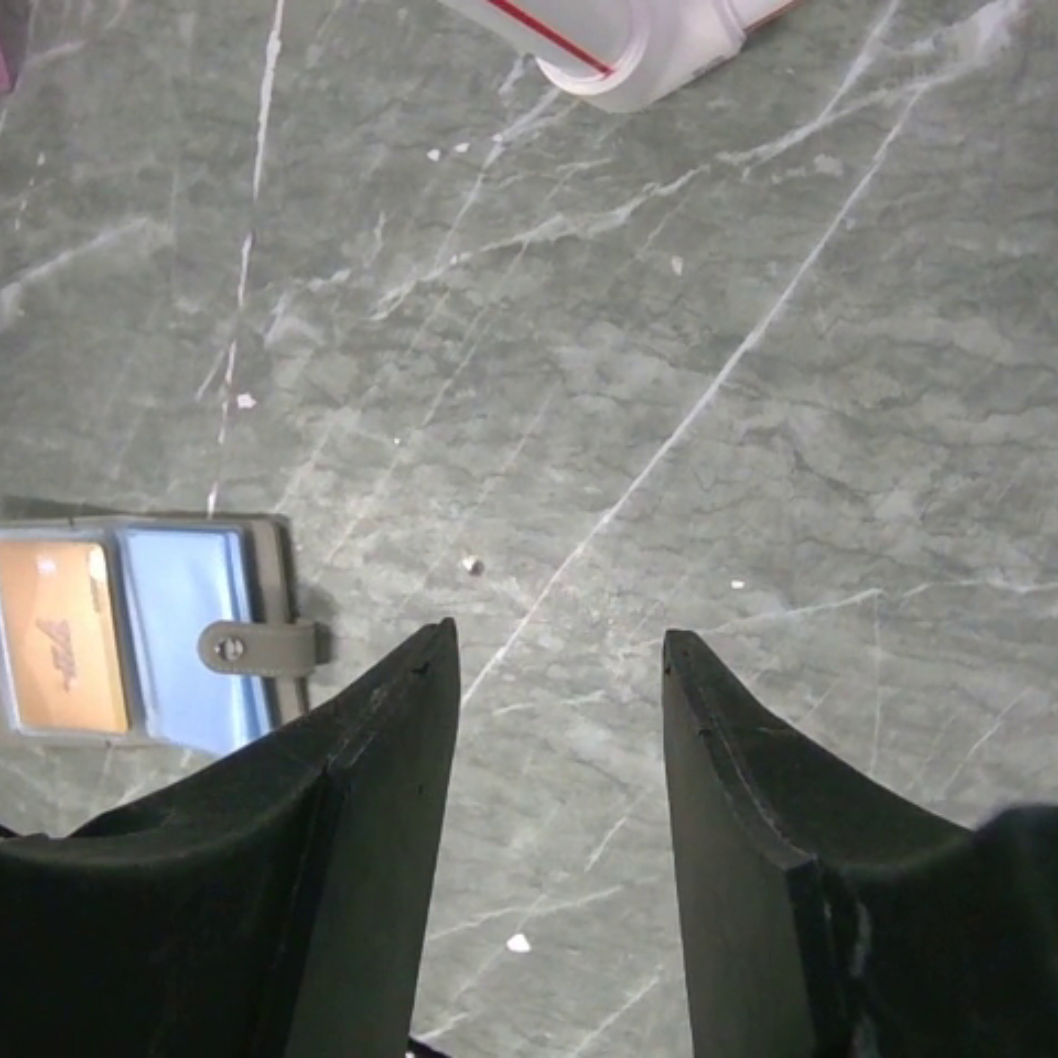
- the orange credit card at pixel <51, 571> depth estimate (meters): 0.402
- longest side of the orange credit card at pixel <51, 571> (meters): 0.086
